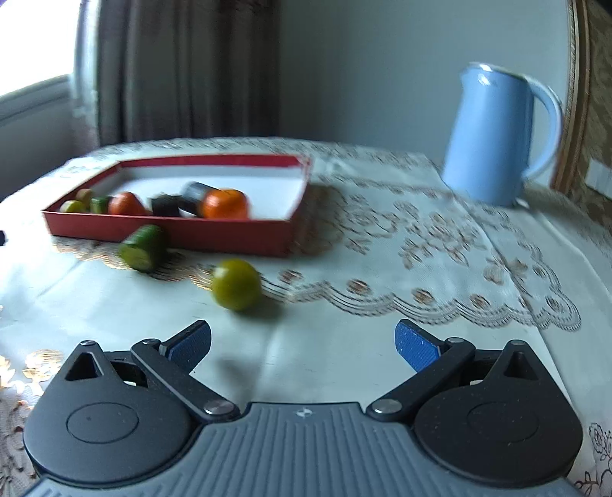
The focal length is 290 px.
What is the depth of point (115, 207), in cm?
23.2
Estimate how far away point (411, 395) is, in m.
0.060
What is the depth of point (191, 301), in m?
0.191
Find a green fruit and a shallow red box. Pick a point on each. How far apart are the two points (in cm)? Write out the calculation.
Green fruit: pixel (236, 282), depth ≈ 17.4 cm
Shallow red box: pixel (272, 182), depth ≈ 37.3 cm
Difference in the image plane ≈ 11.4 cm
Depth difference = 37.3 - 17.4 = 19.9 cm
Straight-line distance = sqrt(difference in the image plane^2 + depth difference^2) = sqrt(11.4^2 + 19.9^2) = 22.9 cm
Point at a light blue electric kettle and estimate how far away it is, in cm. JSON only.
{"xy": [487, 168], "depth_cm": 36.9}
